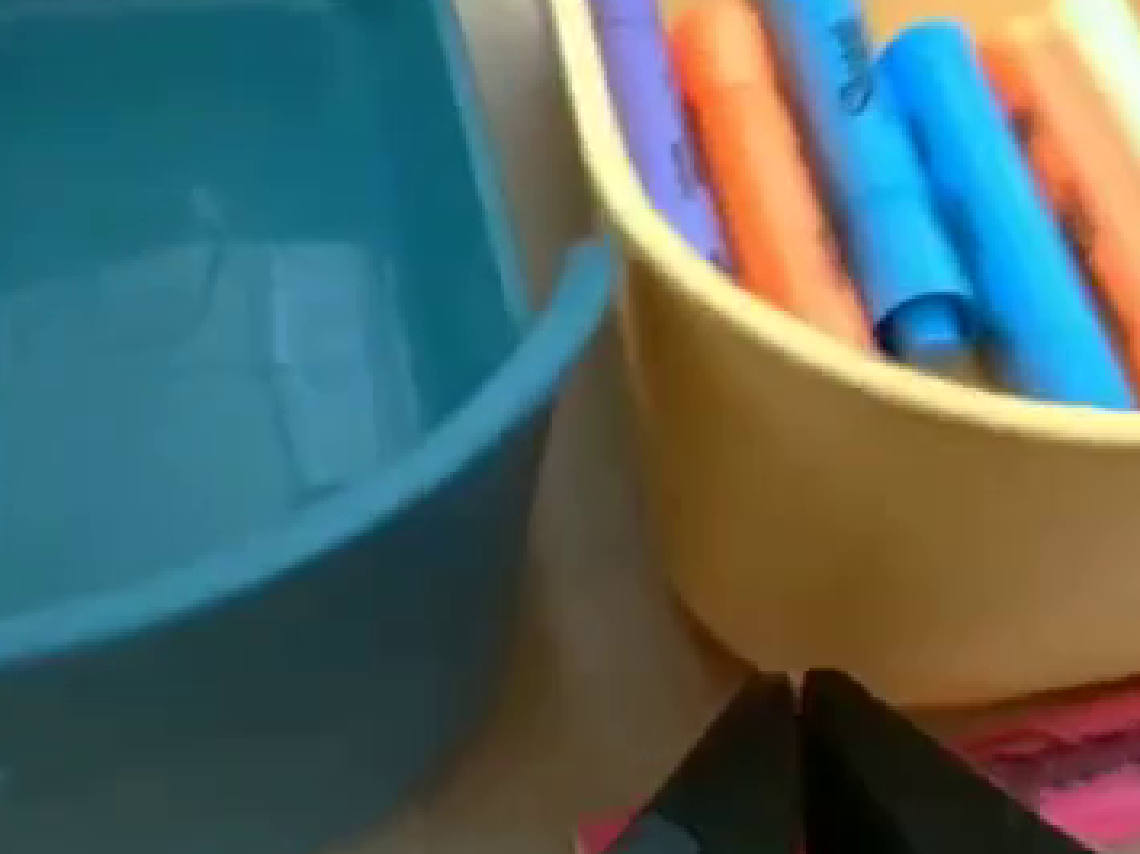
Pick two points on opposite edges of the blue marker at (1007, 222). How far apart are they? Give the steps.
Physical size ≈ 1.6 cm
Edge pixels: (956, 243), (1049, 206)
Size in pixels = sqrt((1049 - 956)^2 + (243 - 206)^2) = 100 px
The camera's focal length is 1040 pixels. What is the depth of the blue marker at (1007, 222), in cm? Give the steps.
Depth = focal length * physical size / size in pixels = 1040 * 1.6 / 100 = 16.6 cm
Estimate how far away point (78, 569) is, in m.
0.143
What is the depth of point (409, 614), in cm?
8.4
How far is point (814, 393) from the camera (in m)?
0.075
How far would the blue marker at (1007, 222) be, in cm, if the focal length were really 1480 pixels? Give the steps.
Depth = focal length * physical size / size in pixels = 1480 * 1.6 / 100 = 23.7 cm
